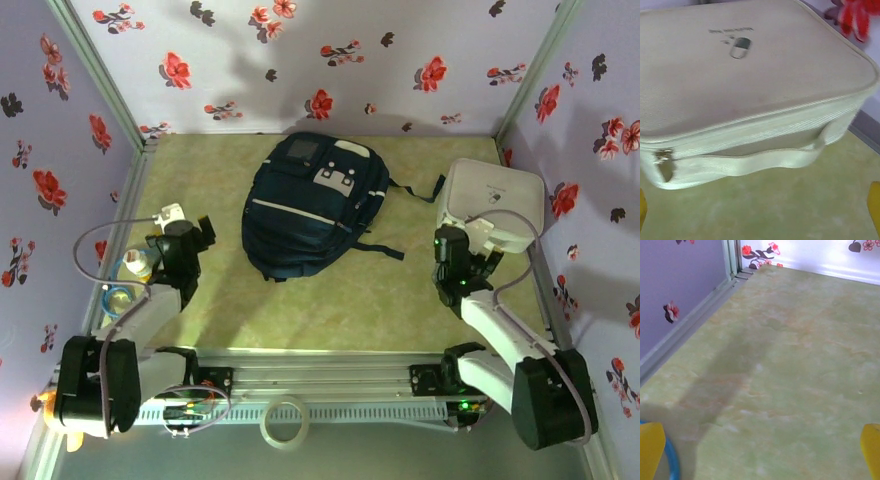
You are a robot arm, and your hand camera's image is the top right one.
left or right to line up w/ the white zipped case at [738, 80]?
Left

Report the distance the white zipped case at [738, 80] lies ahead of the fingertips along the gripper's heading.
128 mm

